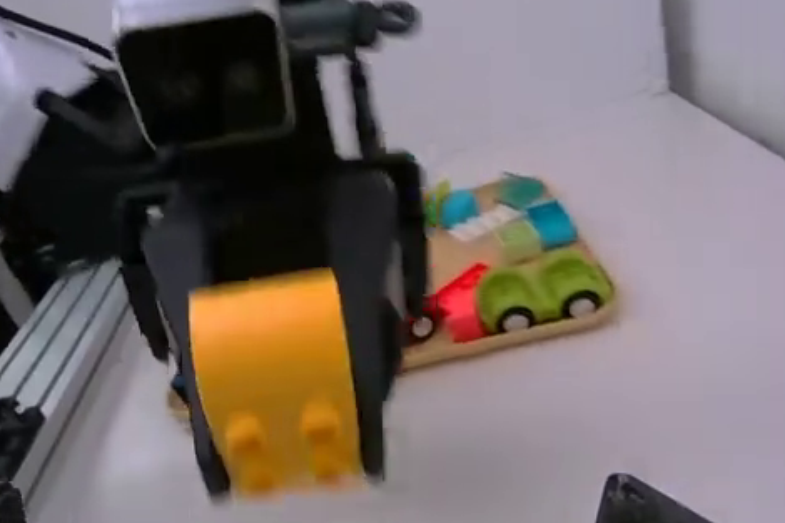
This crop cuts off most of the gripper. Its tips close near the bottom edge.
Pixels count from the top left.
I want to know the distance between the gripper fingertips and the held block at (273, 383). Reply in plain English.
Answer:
Distance from the fingertips to the held block at (273, 383): 4.4 cm.
